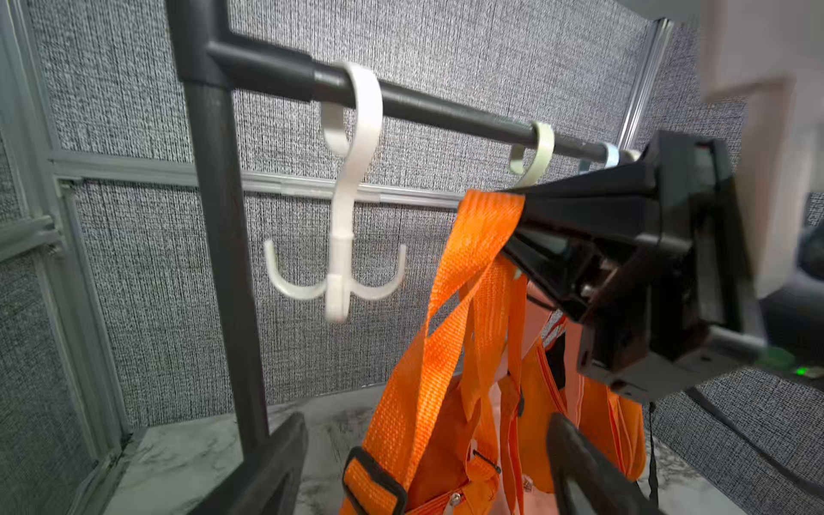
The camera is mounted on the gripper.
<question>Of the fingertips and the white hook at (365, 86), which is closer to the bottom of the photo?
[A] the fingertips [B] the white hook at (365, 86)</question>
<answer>[A]</answer>
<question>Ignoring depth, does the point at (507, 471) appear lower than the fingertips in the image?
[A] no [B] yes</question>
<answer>[B]</answer>
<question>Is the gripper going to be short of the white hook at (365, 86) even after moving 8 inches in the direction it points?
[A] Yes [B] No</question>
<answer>[B]</answer>
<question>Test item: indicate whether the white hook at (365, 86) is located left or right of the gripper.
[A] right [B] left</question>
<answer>[B]</answer>
